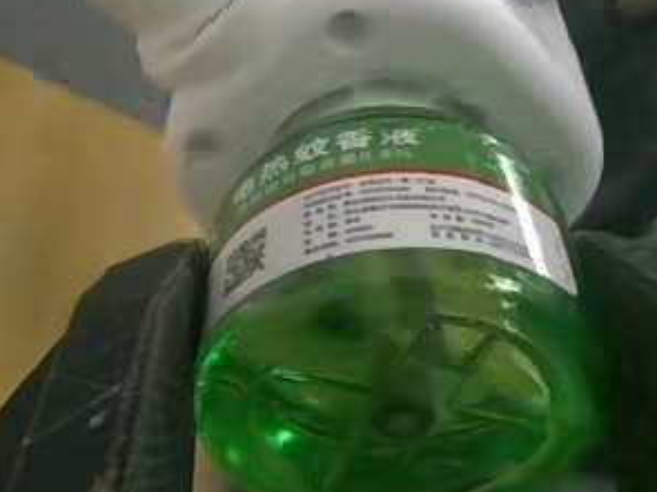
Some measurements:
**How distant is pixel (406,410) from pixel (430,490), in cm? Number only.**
1.2

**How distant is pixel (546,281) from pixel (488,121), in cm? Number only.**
3.2

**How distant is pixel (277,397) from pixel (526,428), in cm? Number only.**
2.5

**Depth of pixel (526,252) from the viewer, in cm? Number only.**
8.4

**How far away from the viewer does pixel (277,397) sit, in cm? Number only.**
8.6

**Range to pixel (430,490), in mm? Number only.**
93

